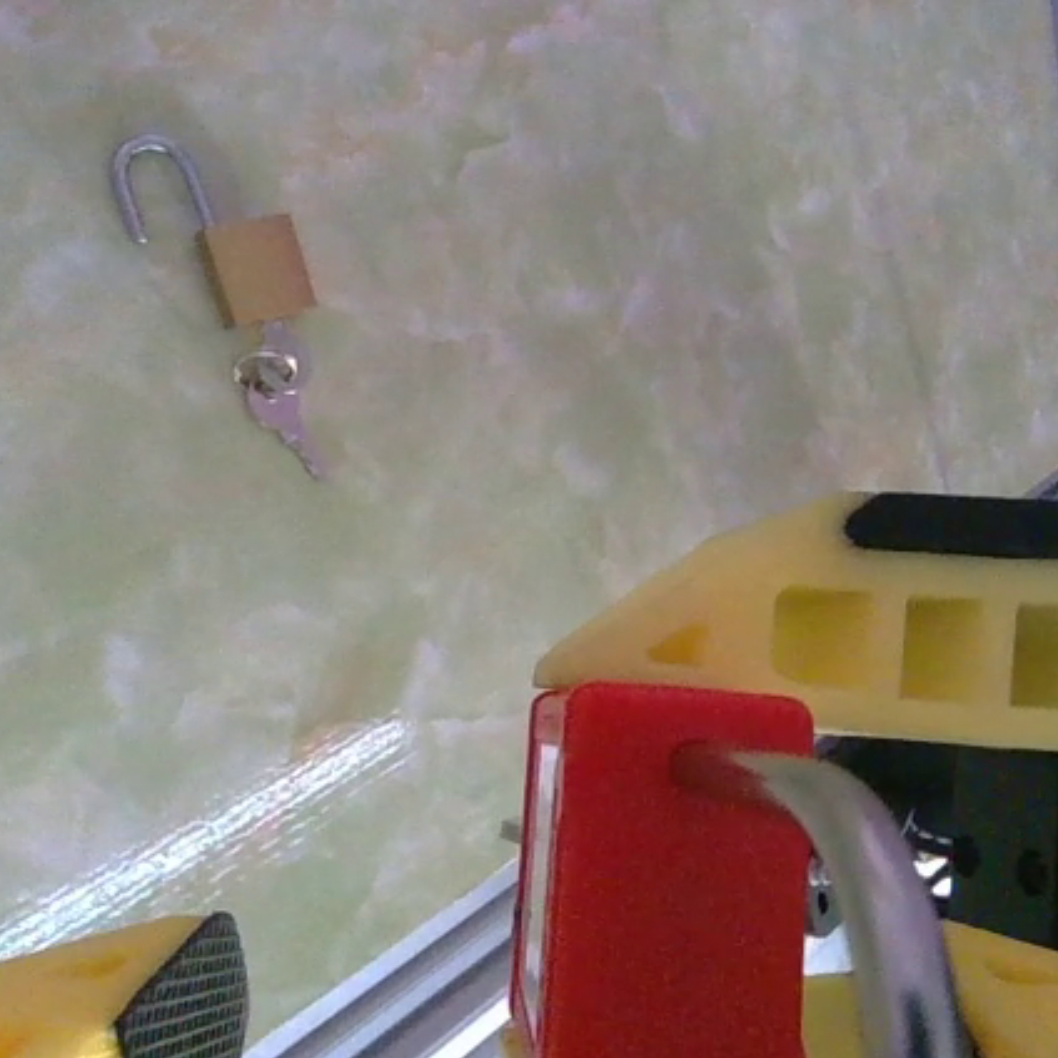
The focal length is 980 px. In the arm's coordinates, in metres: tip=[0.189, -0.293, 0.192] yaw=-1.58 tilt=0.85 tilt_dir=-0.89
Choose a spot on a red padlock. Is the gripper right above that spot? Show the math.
Red padlock: pixel (669, 949)
Spot straight below the gripper: (555, 904)
Error right in the image ≈ -0.006 m (as if seen from straight overhead; perspective puts the point's pixel right of the landing spot)
Error up in the image ≈ 0.003 m
Image right, in the arm's axes = (cos(yaw), sin(yaw)) = (cos(-1.58), sin(-1.58)) = (-0.009, -1.000)
Image up, in the arm's axes = (-sin(yaw), cos(yaw)) = (1.000, -0.009)
Move = error right × image right + error up × image up = -0.006 × (-0.009, -1.000) + 0.003 × (1.000, -0.009) = (0.003, 0.006) m
New position = tip + move = (0.189, -0.293) + (0.003, 0.006) = (0.192, -0.287) m
Distance to move = √(0.003² + 0.006²) = 0.007 m
Lined up (within 0.02 m)? 0.007 < 0.02, so yes
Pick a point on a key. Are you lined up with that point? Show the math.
Key: pixel (280, 412)
Spot straight below the gripper: (555, 904)
Error right in the image ≈ 0.052 m (as if seen from straight overhead; perspective puts the point's pixel left of the landing spot)
Error up in the image ≈ 0.076 m
Image right, in the arm's axes = (cos(yaw), sin(yaw)) = (cos(-1.58), sin(-1.58)) = (-0.009, -1.000)
Image up, in the arm's axes = (-sin(yaw), cos(yaw)) = (1.000, -0.009)
Move = error right × image right + error up × image up = 0.052 × (-0.009, -1.000) + 0.076 × (1.000, -0.009) = (0.076, -0.053) m
New position = tip + move = (0.189, -0.293) + (0.076, -0.053) = (0.265, -0.346) m
Distance to move = √(0.076² + (-0.053)²) = 0.093 m
Lined up (within 0.02 m)? 0.093 ≥ 0.02, so no
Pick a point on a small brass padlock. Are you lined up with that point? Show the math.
Small brass padlock: pixel (253, 265)
Spot straight below the gripper: (555, 904)
Error right in the image ≈ 0.041 m (as if seen from straight overhead; perspective puts the point's pixel left of the landing spot)
Error up in the image ≈ 0.110 m
Image right, in the arm's axes = (cos(yaw), sin(yaw)) = (cos(-1.58), sin(-1.58)) = (-0.009, -1.000)
Image up, in the arm's axes = (-sin(yaw), cos(yaw)) = (1.000, -0.009)
Move = error right × image right + error up × image up = 0.041 × (-0.009, -1.000) + 0.110 × (1.000, -0.009) = (0.110, -0.042) m
New position = tip + move = (0.189, -0.293) + (0.110, -0.042) = (0.299, -0.335) m
Distance to move = √(0.110² + (-0.042)²) = 0.118 m
Lined up (within 0.02 m)? 0.118 ≥ 0.02, so no
